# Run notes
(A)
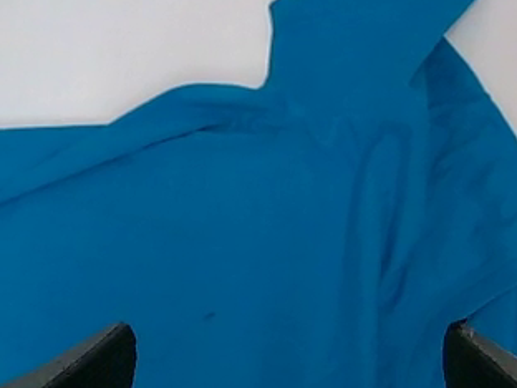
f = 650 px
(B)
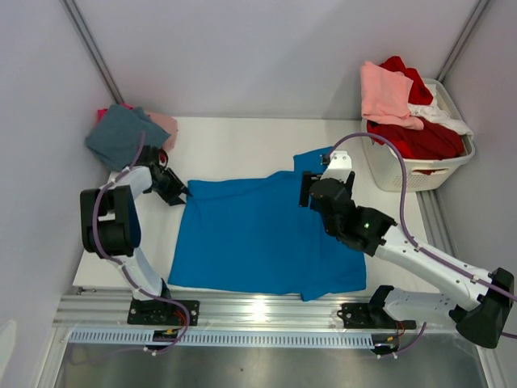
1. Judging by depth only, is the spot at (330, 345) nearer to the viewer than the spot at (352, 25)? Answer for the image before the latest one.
yes
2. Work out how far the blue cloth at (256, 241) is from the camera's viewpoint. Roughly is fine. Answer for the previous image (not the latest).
398 millimeters
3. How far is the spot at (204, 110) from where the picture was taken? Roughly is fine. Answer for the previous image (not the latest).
433 millimeters
